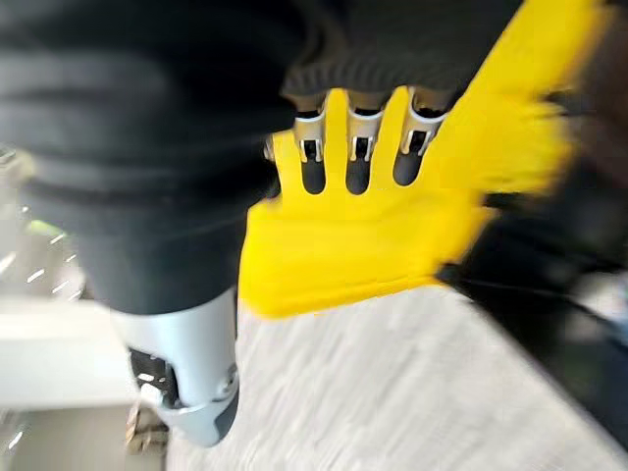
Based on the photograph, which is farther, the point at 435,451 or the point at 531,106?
the point at 435,451

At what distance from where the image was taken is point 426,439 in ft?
2.718

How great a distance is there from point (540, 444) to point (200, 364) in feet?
2.700

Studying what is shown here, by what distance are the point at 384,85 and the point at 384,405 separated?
1.067 m

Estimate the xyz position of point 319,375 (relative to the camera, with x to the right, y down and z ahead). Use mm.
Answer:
(78, 527, 1293)

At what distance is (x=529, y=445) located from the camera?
2.042 ft

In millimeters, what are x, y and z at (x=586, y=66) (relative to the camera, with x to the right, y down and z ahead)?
(222, -143, 235)

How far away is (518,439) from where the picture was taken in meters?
0.642

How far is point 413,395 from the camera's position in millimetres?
881

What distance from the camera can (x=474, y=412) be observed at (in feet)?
2.406

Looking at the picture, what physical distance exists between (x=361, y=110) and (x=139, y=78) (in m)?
0.109

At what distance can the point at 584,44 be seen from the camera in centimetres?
22.9

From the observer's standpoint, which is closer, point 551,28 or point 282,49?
point 282,49

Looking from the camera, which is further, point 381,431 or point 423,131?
point 381,431

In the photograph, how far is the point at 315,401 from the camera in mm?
1286

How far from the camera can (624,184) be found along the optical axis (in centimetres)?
24.3

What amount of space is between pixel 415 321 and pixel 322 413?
0.601m

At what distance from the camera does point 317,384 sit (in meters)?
1.291

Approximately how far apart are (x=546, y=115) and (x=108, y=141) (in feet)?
1.089

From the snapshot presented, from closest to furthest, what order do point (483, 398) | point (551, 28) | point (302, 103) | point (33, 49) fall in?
point (33, 49) < point (302, 103) < point (551, 28) < point (483, 398)

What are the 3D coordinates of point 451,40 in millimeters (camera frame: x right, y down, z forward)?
(28, -39, 57)

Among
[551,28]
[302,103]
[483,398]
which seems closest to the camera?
[302,103]
